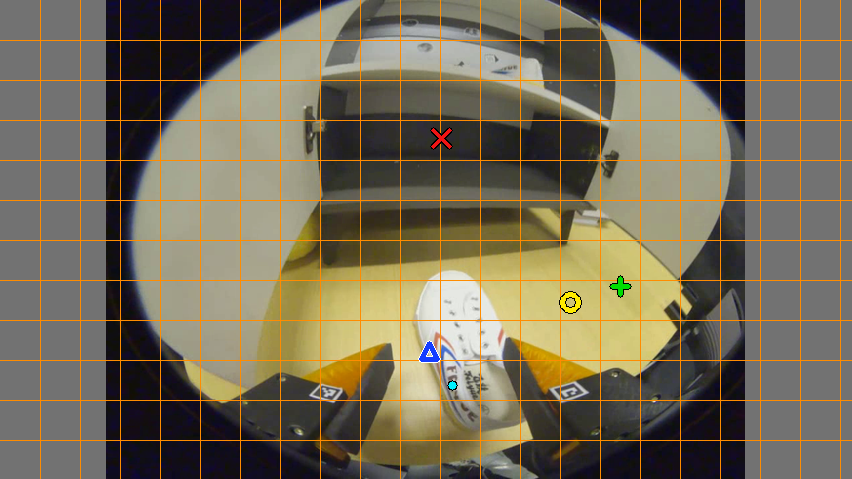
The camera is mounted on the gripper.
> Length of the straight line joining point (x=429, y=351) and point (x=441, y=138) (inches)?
Around 18.9 inches, point to point.
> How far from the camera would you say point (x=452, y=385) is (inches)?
That's 5.7 inches.
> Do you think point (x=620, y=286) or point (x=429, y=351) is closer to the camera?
Point (x=429, y=351) is closer to the camera.
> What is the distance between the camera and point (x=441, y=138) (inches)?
Maybe 17.7 inches.
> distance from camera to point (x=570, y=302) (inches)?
10.4 inches or so.
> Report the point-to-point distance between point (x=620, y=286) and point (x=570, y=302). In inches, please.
They're about 6.6 inches apart.
